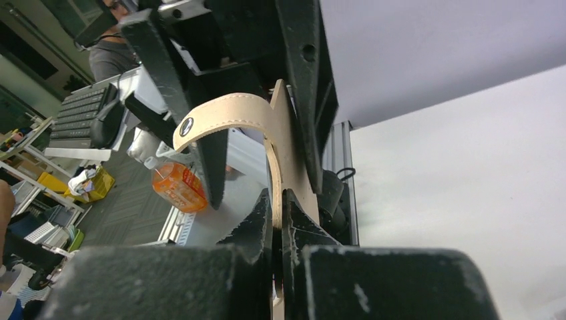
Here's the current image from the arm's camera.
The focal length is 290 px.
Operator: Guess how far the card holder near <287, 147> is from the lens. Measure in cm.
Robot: About 14 cm from the camera.
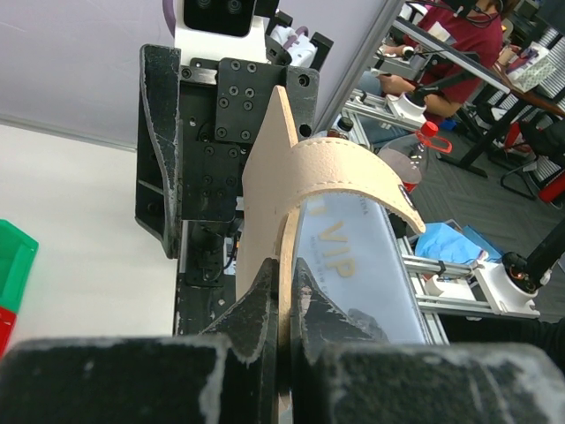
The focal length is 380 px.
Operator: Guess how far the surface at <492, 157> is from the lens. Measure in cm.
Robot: About 385 cm from the camera.
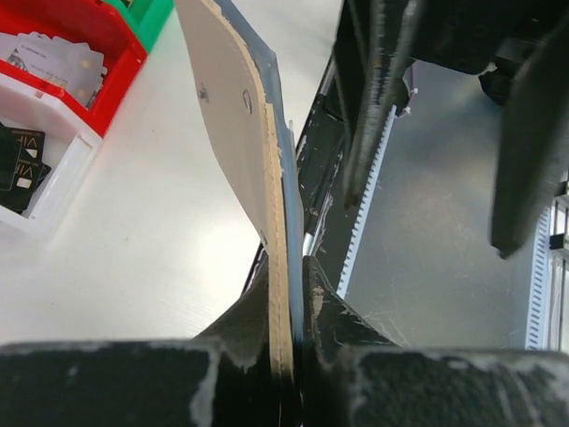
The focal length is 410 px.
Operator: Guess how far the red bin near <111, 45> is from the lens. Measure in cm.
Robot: About 46 cm from the camera.
